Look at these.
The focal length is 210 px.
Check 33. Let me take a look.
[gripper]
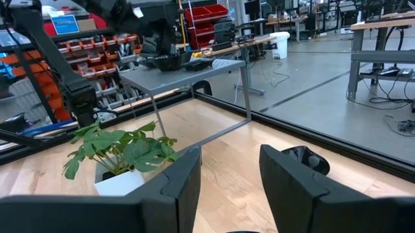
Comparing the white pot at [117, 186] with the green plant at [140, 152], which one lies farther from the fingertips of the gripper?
The white pot
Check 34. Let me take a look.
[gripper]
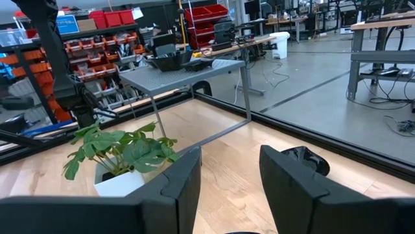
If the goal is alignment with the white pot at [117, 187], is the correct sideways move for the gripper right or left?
Left
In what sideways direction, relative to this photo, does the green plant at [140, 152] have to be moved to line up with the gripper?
Right
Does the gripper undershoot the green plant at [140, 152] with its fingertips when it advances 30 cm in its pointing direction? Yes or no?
No
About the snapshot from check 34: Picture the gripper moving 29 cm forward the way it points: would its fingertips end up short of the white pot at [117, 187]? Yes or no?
No
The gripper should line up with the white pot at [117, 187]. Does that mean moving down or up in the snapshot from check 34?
Down
